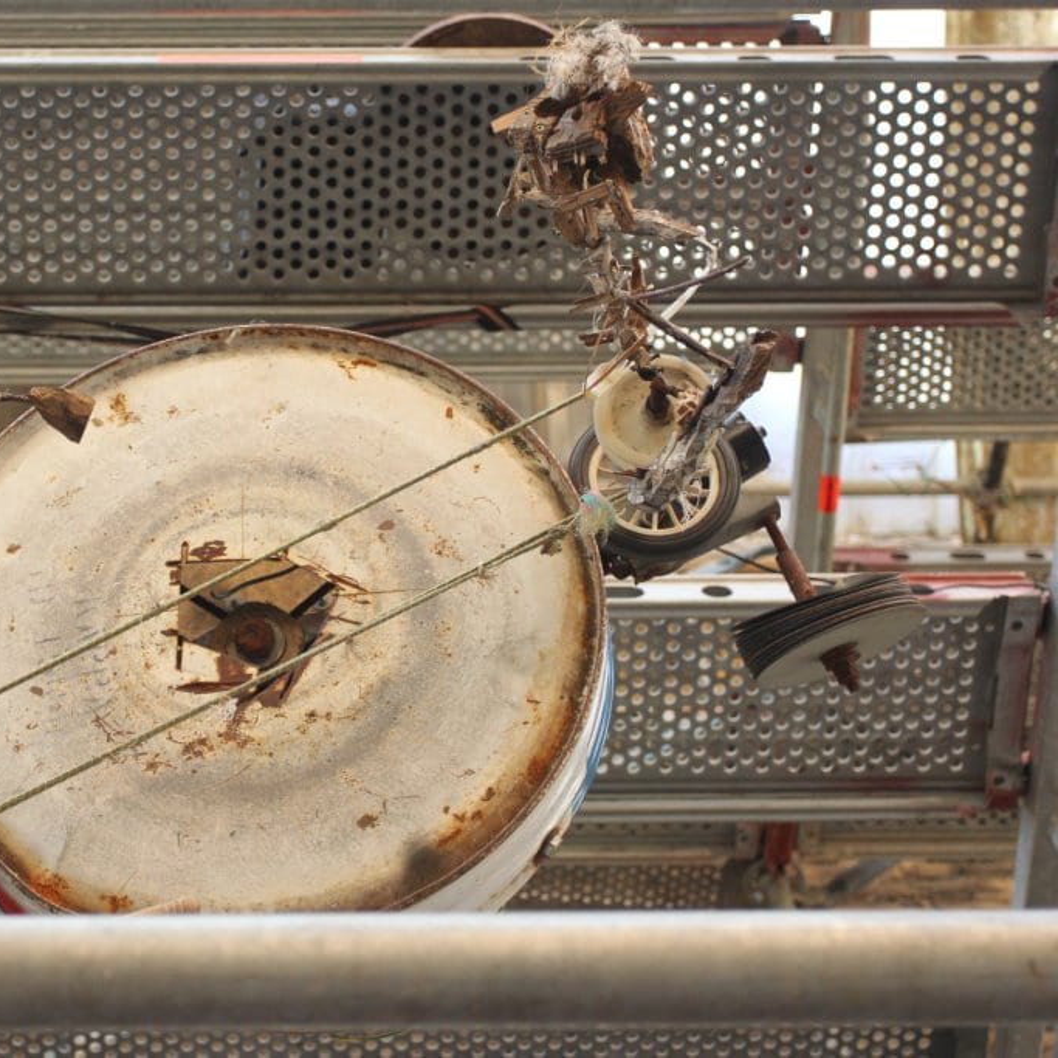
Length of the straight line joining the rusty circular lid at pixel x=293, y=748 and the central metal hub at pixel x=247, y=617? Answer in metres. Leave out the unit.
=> 0.12
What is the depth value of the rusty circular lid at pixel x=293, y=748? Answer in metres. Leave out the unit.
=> 1.92
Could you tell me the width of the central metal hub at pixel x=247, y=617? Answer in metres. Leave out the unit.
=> 0.13
